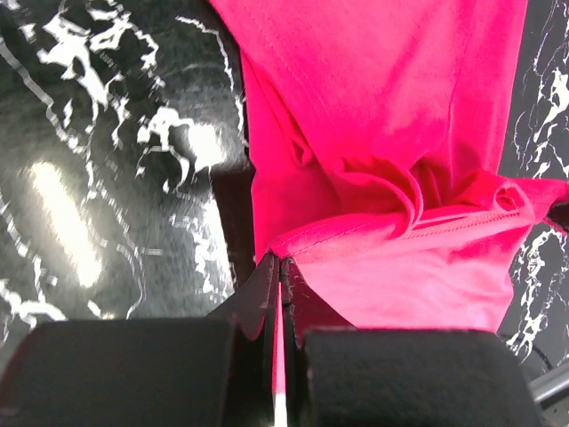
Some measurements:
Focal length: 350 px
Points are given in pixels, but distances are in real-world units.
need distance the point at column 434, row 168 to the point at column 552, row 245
About 21.5 centimeters.

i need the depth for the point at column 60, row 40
About 16.0 centimeters.

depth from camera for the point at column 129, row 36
About 16.9 centimeters.

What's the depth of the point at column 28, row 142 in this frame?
About 16.8 centimeters.

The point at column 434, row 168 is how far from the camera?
About 24.0 centimeters.

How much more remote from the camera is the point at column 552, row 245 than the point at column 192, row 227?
About 14.2 centimeters.

